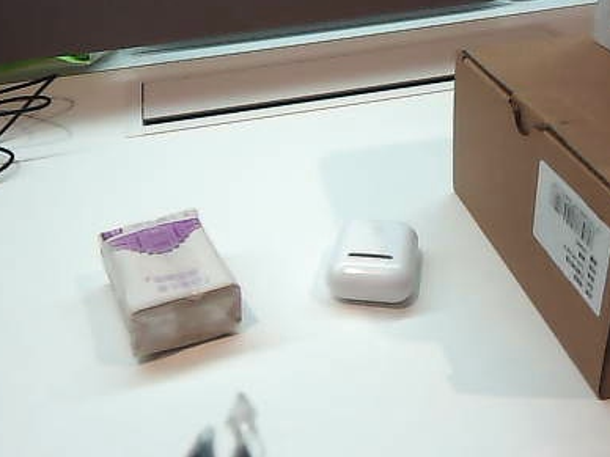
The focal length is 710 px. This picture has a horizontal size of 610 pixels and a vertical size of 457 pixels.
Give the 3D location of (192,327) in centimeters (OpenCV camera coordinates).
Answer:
(-5.4, 4.7, 34.5)

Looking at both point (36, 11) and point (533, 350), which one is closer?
point (533, 350)

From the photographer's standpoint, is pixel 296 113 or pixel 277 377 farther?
pixel 296 113

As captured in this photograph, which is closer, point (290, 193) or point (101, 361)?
point (101, 361)

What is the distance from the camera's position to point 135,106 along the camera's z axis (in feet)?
1.947

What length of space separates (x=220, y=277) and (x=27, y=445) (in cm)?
10.7

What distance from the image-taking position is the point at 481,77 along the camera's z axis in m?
0.365

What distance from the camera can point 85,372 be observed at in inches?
13.20

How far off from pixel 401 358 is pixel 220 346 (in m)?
0.085

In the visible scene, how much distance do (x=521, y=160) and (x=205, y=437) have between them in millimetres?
189

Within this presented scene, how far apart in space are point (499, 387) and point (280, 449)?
0.313ft

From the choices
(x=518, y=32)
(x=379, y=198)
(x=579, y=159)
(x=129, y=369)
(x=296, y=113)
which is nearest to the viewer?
(x=579, y=159)

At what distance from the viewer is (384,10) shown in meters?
0.671

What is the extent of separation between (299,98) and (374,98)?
6.2 centimetres

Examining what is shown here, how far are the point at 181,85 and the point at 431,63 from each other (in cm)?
22.0

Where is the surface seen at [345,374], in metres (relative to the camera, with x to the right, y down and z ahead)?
(0.018, 0.064, 0.321)

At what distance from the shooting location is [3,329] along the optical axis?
1.202 feet

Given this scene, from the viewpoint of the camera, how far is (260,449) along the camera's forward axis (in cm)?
29.1

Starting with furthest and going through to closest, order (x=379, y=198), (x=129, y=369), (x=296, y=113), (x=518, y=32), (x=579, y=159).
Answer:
(x=518, y=32)
(x=296, y=113)
(x=379, y=198)
(x=129, y=369)
(x=579, y=159)

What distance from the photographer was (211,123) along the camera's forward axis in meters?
0.553

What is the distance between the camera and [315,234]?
41.3 centimetres

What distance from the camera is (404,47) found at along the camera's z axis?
2.146 ft

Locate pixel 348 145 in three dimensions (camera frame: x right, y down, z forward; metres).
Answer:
(0.031, -0.059, 0.503)
